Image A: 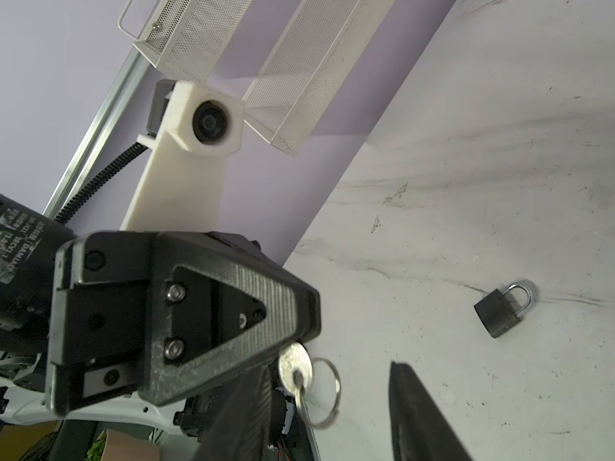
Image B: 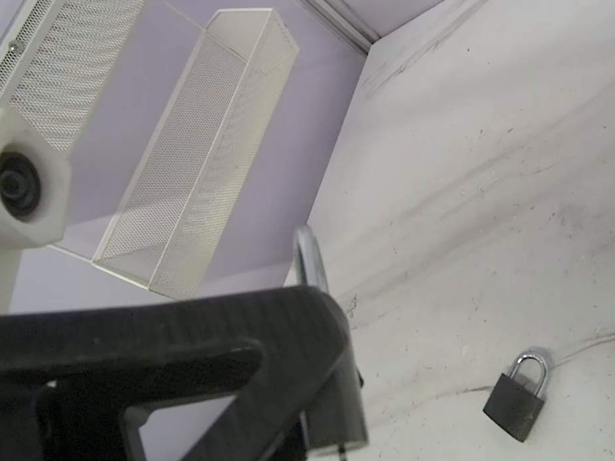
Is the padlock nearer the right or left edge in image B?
right
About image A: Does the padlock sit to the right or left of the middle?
right
